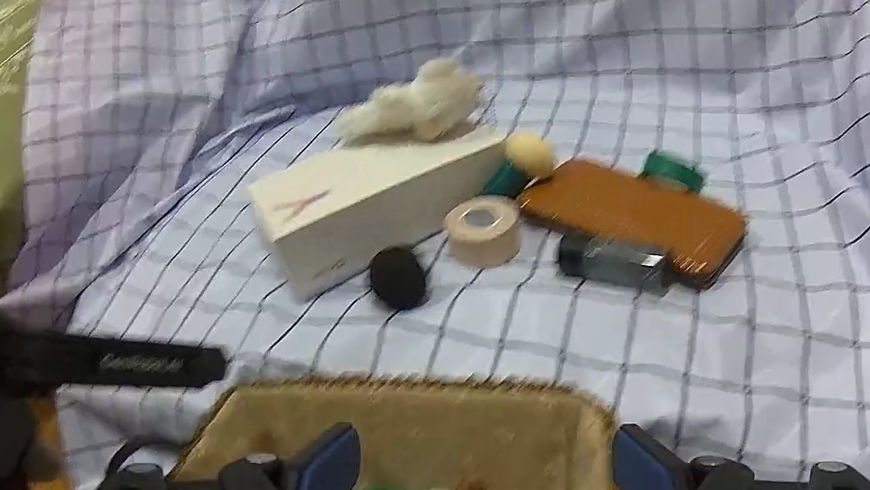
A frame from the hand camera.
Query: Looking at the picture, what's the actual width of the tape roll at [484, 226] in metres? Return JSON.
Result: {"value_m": 0.046}
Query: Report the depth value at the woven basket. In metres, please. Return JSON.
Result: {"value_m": 0.279}
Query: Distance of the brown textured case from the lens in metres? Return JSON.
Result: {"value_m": 0.382}
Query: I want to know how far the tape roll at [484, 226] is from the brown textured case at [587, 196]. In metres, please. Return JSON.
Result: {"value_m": 0.076}
